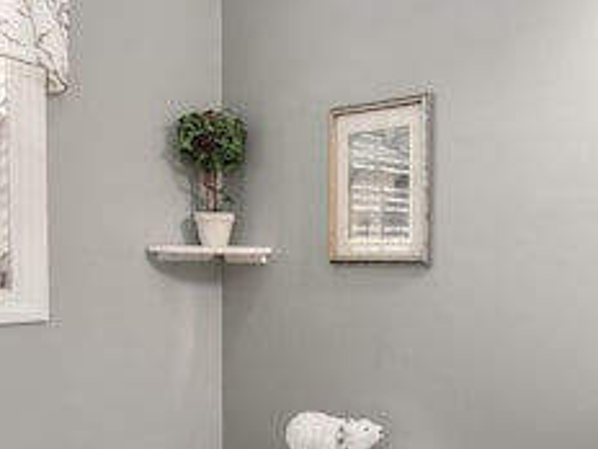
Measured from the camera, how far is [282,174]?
216 centimetres

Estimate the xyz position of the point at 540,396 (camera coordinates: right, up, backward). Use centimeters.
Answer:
(53, -38, -149)

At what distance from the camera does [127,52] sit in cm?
219

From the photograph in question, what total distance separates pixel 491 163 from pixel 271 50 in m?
0.85

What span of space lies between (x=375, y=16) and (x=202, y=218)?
29.8 inches

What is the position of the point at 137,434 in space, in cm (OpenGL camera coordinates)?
(-43, -60, -216)

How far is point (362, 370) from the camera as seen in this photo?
190cm

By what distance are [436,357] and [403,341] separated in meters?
0.11

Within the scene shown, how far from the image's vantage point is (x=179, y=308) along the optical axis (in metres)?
2.26

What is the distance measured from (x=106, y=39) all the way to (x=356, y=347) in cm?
106

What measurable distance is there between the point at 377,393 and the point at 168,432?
70 cm

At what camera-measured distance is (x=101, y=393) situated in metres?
2.10

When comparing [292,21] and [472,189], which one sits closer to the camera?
[472,189]

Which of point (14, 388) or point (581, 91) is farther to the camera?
point (14, 388)

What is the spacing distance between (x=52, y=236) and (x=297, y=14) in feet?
2.88

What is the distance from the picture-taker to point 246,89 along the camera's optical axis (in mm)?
2289

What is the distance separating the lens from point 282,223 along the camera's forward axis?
7.08 ft

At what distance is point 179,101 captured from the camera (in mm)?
2291

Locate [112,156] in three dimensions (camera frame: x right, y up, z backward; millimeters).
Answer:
(-475, 177, -2144)

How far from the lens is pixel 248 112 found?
2.27m

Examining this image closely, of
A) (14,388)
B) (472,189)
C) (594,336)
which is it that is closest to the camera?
(594,336)

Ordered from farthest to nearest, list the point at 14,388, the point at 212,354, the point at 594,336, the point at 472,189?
the point at 212,354, the point at 14,388, the point at 472,189, the point at 594,336

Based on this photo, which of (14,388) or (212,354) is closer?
(14,388)
